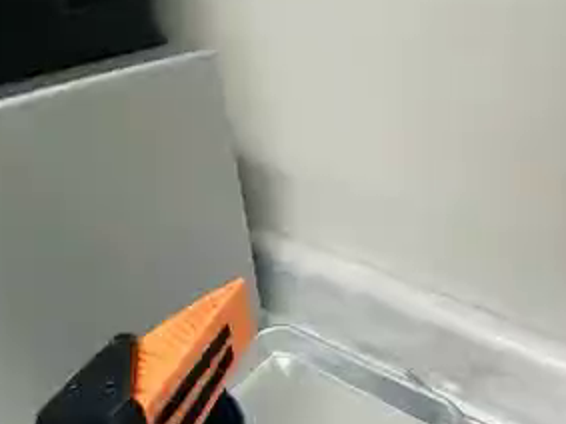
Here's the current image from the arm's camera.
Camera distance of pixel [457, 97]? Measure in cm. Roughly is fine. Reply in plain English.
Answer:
Maybe 34 cm.
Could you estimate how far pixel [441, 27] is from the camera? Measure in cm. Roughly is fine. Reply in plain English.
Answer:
33 cm from the camera.
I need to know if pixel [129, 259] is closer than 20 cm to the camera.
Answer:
nope
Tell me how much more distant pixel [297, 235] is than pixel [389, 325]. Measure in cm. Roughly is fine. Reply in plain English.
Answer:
Around 8 cm deeper.
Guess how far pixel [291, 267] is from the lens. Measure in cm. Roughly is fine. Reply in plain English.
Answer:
Looks like 54 cm.
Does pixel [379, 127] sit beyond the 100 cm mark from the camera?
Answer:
nope
